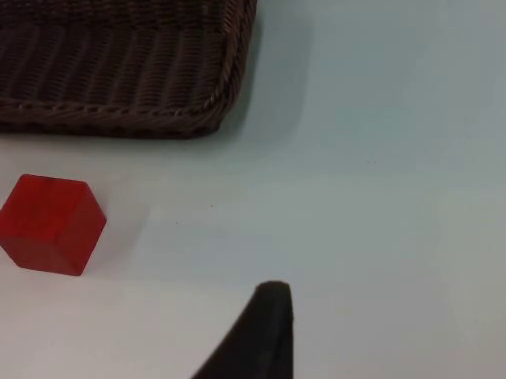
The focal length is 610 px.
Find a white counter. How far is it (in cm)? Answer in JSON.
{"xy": [450, 100], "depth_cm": 53.1}
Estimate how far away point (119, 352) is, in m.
0.397
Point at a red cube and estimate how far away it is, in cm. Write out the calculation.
Position in the image: (52, 224)
Opposite edges: (46, 271), (58, 178)
Size in pixels = √((58 − 46)² + (271 − 178)²) = 94 px
Actual size ≈ 6.5 cm
Distance = focal length × actual size / size in pixels = 610 × 6.5 / 94 = 42.2 cm
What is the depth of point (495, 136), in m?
0.503
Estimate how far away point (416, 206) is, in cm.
46.1
